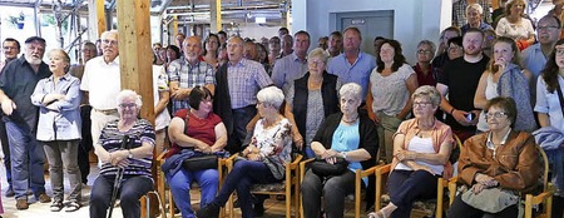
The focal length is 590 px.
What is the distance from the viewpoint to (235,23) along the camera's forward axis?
1851 centimetres

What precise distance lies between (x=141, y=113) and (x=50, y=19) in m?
6.92

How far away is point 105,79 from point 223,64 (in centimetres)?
93

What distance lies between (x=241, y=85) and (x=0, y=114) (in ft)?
7.10

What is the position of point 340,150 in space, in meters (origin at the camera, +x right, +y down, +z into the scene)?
(0.39, 0.28, 3.98)

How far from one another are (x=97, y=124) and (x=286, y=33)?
2.76 meters

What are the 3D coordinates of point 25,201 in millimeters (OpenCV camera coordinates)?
(-2167, 778, 4885)

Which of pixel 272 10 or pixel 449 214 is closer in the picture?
pixel 449 214

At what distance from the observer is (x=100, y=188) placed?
3773 millimetres

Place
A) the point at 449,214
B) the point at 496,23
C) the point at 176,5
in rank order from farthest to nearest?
the point at 176,5 > the point at 496,23 > the point at 449,214

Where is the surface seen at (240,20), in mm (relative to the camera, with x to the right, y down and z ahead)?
(-1316, -2757, 18456)

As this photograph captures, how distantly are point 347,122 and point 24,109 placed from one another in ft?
8.96

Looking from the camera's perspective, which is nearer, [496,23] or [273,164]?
[273,164]

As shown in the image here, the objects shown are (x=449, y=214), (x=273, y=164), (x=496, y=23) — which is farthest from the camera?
(x=496, y=23)

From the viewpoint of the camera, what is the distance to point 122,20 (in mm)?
4133

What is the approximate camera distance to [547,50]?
4.50 m

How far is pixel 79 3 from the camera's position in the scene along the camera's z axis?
10097 mm

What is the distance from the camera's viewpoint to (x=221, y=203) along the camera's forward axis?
3.96 m

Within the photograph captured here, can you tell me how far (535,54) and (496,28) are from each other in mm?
1383

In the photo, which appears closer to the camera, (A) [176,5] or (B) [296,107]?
(B) [296,107]

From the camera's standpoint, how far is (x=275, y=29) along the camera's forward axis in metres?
19.2

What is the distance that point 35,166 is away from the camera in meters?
5.03

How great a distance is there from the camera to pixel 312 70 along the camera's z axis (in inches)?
174
